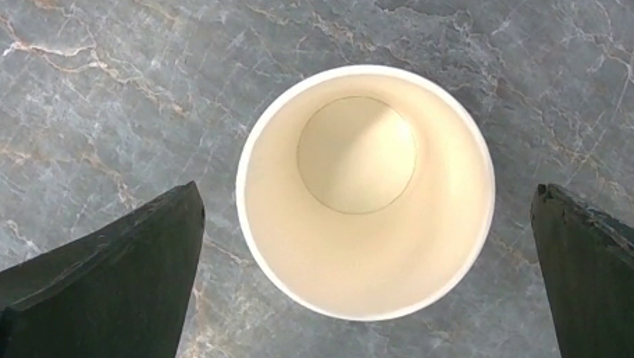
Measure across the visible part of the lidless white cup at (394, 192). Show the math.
Actual span ≈ 8.8 cm
Edge pixels: (237, 192), (494, 192)
Span in pixels = 494 − 237 = 257 px
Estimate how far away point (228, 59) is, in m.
0.307
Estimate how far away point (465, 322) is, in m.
0.327
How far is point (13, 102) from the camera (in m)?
0.302
